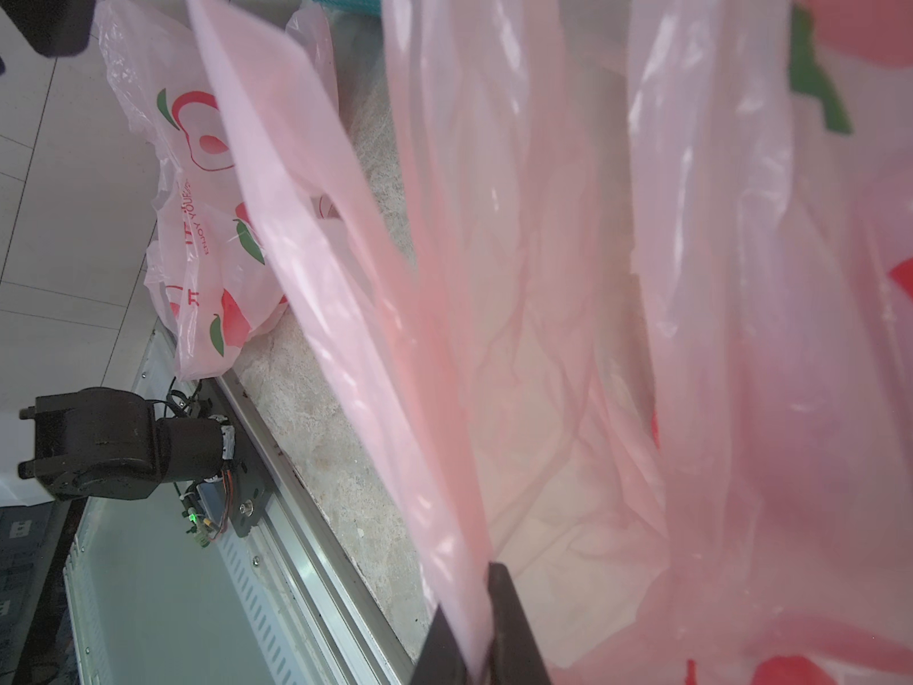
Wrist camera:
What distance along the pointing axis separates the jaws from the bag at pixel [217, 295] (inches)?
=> 10.8 in
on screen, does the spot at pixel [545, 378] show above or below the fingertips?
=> Above
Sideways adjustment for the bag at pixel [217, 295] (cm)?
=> Left by 24.1 cm
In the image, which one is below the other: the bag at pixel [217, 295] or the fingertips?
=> The fingertips
